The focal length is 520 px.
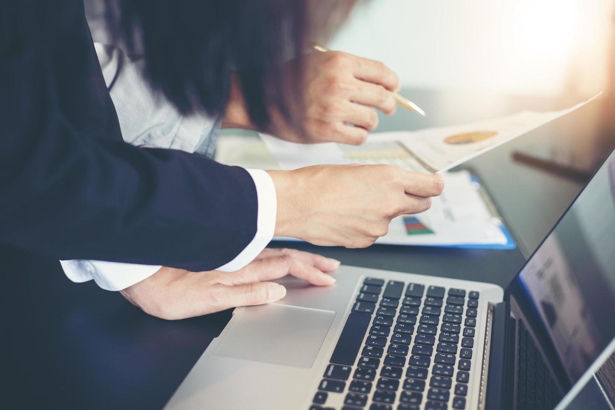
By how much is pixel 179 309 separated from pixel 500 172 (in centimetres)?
70

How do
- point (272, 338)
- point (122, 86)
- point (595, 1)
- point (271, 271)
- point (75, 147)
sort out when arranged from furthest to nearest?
point (595, 1)
point (122, 86)
point (271, 271)
point (272, 338)
point (75, 147)

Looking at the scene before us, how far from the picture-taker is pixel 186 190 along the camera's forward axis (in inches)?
18.3

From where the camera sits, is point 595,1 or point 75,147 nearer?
point 75,147

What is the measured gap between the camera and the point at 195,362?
49 centimetres

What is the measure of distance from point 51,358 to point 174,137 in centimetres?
39

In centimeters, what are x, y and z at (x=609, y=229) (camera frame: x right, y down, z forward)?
(28, 2, 47)

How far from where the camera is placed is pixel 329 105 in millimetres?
742

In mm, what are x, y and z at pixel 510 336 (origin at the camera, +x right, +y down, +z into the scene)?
(204, 133, 519)

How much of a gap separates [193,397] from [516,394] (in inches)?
11.0

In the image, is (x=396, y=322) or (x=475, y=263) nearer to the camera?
(x=396, y=322)

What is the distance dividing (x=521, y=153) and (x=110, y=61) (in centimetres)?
83

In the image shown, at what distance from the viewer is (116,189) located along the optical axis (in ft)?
1.43

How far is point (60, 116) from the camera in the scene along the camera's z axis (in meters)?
0.45

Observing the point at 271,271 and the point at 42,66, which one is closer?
the point at 42,66

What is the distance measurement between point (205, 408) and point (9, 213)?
23 cm

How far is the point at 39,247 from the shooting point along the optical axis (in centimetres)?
45

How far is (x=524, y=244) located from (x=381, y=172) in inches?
12.4

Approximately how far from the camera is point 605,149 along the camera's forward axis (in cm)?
114

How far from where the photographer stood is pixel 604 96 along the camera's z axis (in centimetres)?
139

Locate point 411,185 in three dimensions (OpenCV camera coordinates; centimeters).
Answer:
(11, -2, 56)

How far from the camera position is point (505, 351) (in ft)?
1.65

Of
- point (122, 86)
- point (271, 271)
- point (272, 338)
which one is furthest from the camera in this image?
point (122, 86)
